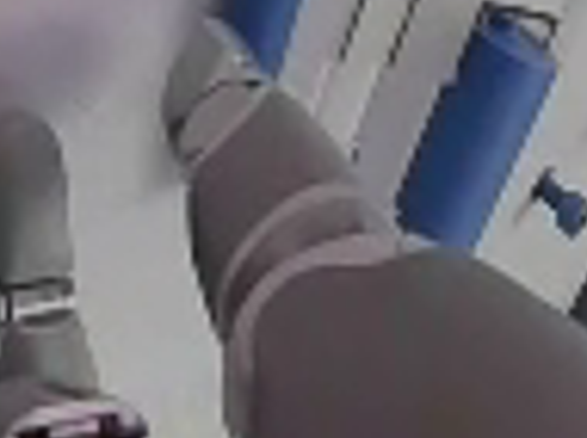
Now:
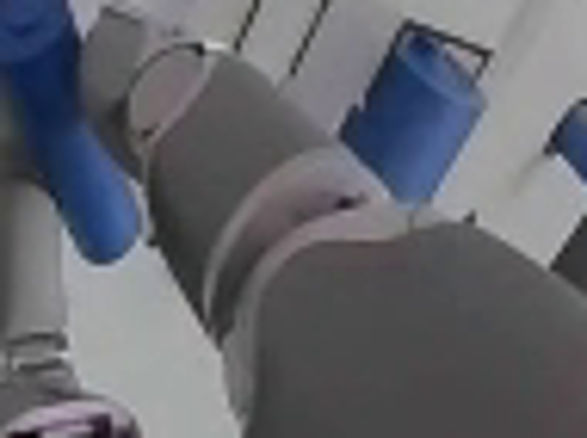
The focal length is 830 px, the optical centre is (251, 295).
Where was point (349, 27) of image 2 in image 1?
[437, 15]
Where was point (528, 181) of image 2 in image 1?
out of view
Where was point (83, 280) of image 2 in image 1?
hidden
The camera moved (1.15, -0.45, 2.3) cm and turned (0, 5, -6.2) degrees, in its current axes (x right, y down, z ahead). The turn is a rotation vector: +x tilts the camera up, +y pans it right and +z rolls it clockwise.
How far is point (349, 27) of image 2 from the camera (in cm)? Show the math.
In image 1: (437, 15)
Lens distortion: too large to triangulate
Depth ≈ 17.5 cm
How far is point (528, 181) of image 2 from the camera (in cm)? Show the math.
In image 1: out of view, so can't triangulate
Depth ≈ 28.7 cm
